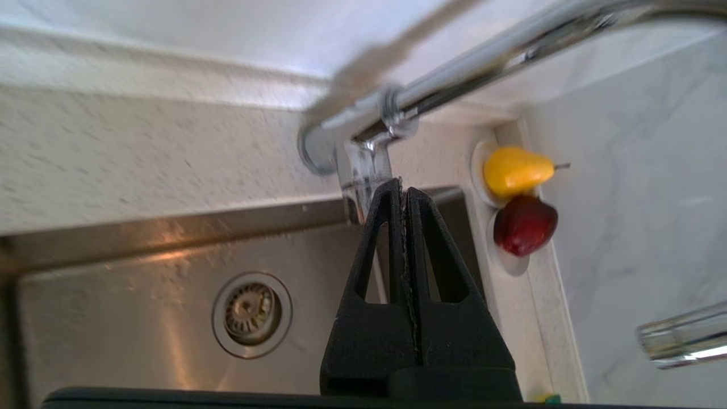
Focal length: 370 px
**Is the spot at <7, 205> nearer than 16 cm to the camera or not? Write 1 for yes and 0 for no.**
0

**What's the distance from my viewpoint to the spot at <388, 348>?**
around 7.5 cm

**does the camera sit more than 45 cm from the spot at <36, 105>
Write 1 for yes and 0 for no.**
0

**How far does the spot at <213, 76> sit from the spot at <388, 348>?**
around 27.3 cm

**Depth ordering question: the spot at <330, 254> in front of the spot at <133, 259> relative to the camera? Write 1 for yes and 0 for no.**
0

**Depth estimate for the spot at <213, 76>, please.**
around 28.3 cm

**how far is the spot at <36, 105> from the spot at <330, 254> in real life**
around 43.2 cm

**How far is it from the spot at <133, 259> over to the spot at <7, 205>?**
around 23.4 cm

